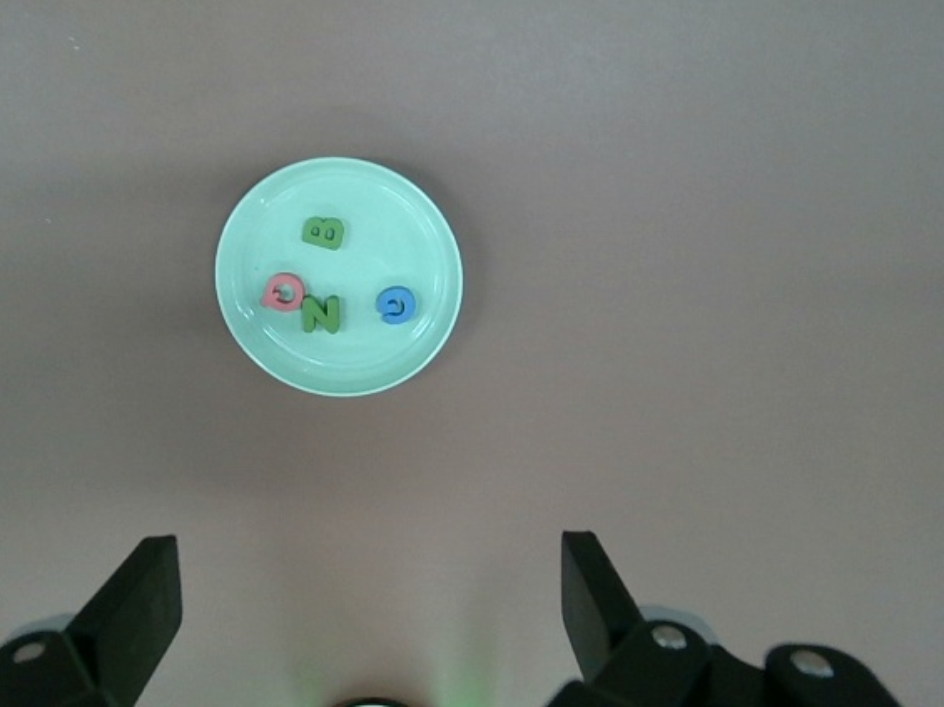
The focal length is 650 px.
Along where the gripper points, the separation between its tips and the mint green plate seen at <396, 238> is 37.6 cm.
